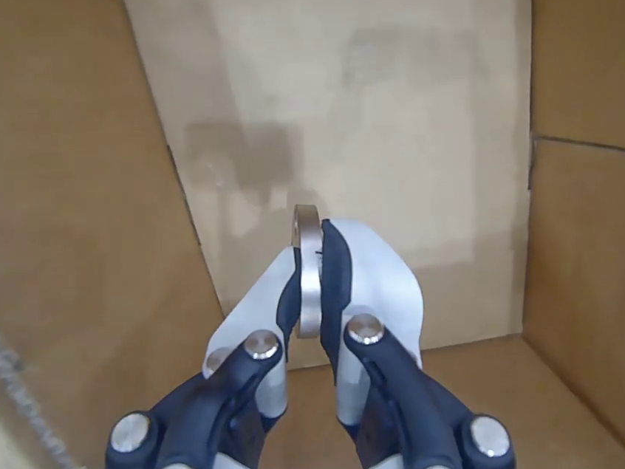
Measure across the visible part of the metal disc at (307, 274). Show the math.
Real span ≈ 4.6 cm
Opposite edges: (307, 205), (307, 337)
Span in pixels = 337 - 205 = 132 px
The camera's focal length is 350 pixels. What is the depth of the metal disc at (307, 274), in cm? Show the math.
Depth = focal length * real span / span in pixels = 350 * 4.6 / 132 = 12.2 cm
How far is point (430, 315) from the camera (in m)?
0.262
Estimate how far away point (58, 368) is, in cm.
10.6
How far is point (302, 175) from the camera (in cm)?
21.9
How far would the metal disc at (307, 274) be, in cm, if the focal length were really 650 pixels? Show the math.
Depth = focal length * real span / span in pixels = 650 * 4.6 / 132 = 22.7 cm
